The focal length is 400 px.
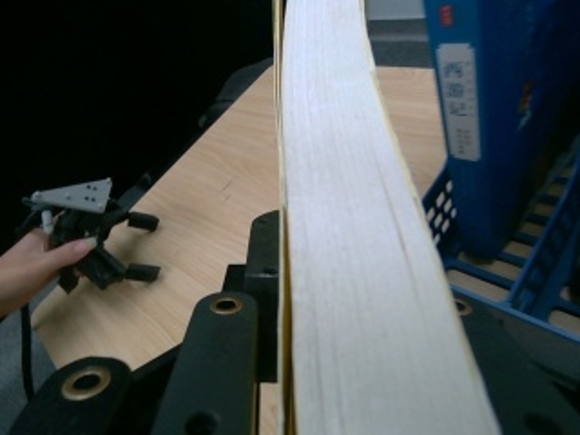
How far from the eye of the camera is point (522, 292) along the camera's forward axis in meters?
0.257

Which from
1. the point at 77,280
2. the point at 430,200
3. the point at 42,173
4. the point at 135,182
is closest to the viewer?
the point at 430,200

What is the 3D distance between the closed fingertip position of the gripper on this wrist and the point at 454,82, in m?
0.163

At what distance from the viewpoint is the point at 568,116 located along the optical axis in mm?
327

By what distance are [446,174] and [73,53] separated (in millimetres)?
1373

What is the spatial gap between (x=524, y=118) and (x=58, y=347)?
0.561m

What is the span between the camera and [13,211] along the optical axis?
1.301 m

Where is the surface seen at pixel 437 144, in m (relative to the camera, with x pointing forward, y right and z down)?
(0.456, 0.170, -0.085)

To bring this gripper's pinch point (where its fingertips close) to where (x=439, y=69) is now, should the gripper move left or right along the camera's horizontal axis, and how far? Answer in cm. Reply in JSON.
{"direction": "right", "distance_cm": 7.8}

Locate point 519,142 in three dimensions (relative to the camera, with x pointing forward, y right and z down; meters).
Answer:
(0.277, 0.160, -0.053)

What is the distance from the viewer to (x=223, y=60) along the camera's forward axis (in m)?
1.746

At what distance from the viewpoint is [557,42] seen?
25.4 cm

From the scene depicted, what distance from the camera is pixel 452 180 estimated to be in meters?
0.289

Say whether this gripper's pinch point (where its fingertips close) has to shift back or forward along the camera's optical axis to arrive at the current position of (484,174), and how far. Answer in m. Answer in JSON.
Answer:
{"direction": "forward", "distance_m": 0.152}

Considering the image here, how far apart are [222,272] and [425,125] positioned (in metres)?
0.302

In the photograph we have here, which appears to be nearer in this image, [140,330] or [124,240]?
[140,330]

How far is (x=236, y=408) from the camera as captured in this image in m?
0.054

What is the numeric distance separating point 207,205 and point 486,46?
0.420 meters

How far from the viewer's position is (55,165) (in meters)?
1.365

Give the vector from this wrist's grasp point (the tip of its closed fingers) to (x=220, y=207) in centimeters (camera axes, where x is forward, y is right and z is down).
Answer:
(42.8, -10.3, -2.0)

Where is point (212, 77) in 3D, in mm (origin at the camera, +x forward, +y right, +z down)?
(1749, -345, -628)

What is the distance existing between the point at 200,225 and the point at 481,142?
0.378m

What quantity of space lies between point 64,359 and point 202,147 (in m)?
0.367

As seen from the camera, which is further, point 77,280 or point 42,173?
point 42,173

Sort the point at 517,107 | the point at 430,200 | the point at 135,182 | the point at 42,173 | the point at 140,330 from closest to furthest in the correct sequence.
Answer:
the point at 517,107 → the point at 430,200 → the point at 140,330 → the point at 42,173 → the point at 135,182

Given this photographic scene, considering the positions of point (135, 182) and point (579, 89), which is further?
point (135, 182)

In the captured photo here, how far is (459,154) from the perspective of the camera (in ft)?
0.867
